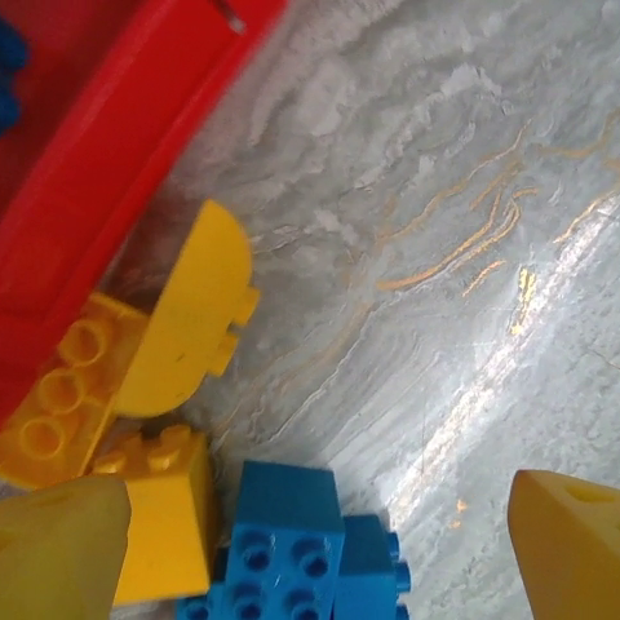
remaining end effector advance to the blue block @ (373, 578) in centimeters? About 3.4 centimeters along the axis.
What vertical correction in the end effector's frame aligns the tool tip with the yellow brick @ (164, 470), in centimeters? The up/down move of the end effector in its own frame that lines it up with the yellow brick @ (164, 470) is 3.3 centimeters down.
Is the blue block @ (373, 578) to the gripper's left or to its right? right
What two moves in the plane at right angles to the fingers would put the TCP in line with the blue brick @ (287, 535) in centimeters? Just 0.8 centimeters to the left and 4.5 centimeters down.
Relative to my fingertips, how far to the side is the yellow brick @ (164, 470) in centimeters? 4.4 centimeters to the left to line up with the yellow brick @ (164, 470).
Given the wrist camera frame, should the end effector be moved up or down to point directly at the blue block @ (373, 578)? The answer is down.
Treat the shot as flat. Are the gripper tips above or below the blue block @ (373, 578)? In the shot, the gripper tips are above the blue block @ (373, 578).
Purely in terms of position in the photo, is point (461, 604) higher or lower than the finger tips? Point (461, 604) is lower in the photo.
